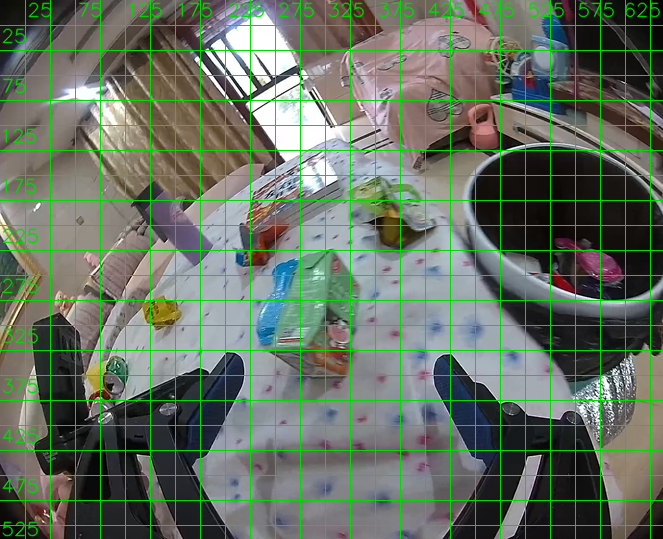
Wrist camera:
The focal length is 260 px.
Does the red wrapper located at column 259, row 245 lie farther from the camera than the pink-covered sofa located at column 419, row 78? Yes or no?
no
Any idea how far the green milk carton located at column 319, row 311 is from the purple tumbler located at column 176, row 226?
16.4 inches
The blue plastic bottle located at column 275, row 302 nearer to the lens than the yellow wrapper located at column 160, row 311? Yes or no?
yes
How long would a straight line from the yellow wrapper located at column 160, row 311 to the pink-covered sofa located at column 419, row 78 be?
58.6 inches
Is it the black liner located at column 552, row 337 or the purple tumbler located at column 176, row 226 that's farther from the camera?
the purple tumbler
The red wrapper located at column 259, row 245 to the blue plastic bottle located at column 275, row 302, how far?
3.7 inches
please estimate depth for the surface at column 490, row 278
5.9 inches
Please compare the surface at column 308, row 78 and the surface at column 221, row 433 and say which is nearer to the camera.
the surface at column 221, row 433
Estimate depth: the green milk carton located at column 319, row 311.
6.4 inches
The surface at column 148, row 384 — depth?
11.6 inches
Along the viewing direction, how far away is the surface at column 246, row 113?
71.2 inches
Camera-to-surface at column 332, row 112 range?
114.7 inches
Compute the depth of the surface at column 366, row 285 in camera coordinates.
8.5 inches
